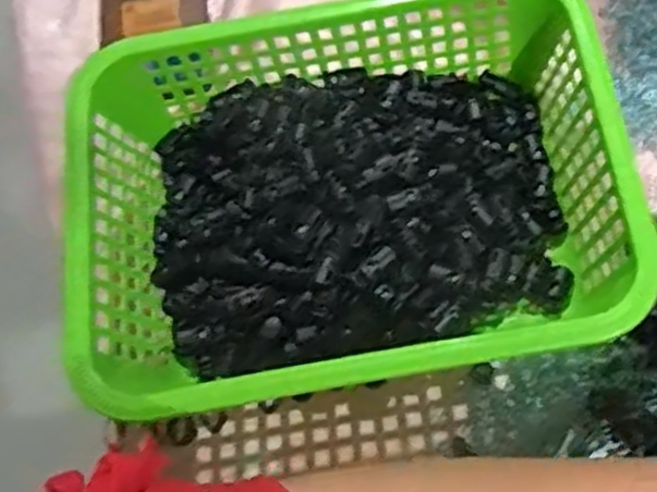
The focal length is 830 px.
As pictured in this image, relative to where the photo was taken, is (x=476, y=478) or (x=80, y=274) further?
(x=80, y=274)

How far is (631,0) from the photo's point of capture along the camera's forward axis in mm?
521

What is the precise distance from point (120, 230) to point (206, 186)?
56mm

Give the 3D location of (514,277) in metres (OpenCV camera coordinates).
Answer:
(0.107, 0.018, 0.467)

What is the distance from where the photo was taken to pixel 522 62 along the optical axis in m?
0.501

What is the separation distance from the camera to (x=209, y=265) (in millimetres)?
477

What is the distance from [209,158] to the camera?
20.06 inches

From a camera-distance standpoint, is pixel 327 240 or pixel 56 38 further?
pixel 56 38

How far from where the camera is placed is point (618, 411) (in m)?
0.419

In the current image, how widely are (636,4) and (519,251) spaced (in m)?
0.192

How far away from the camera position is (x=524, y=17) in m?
0.479

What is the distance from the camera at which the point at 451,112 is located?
19.42 inches

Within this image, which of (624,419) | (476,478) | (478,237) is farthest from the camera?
(478,237)

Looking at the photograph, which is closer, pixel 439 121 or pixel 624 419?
pixel 624 419

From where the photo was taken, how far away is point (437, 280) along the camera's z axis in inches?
17.86

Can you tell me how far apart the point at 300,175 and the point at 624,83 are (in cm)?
21.3

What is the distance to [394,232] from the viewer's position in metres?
0.453

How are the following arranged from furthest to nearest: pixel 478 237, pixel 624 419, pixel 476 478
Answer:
pixel 478 237 > pixel 624 419 > pixel 476 478

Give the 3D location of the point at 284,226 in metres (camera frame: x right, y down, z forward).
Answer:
(-0.023, -0.011, 0.455)

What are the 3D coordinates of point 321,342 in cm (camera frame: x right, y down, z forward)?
(-0.2, 5.1, 44.7)

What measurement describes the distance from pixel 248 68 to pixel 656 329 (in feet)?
0.917

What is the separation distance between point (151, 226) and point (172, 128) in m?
0.066

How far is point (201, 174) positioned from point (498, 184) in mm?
178
